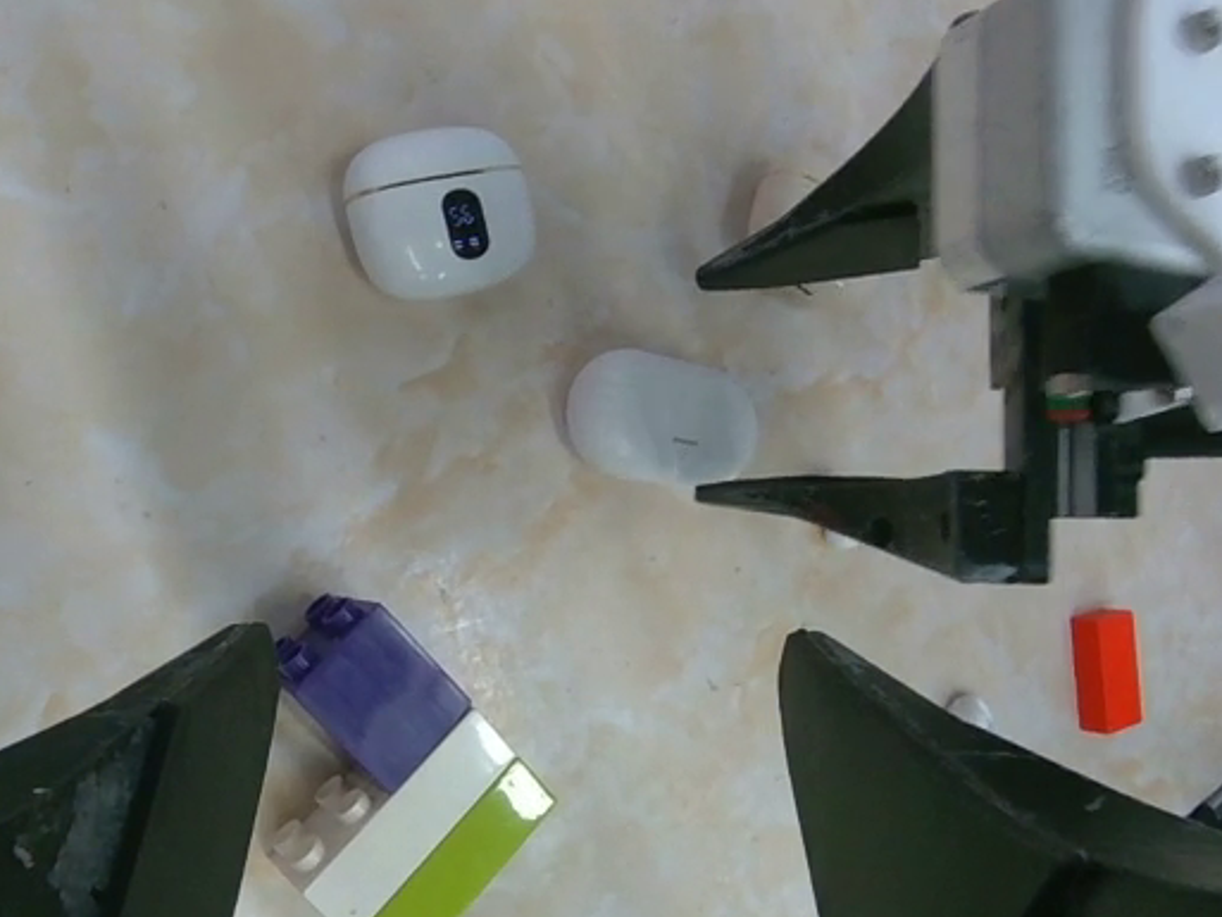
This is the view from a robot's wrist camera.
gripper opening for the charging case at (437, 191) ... 5.2 centimetres.
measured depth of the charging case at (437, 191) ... 27.7 centimetres.
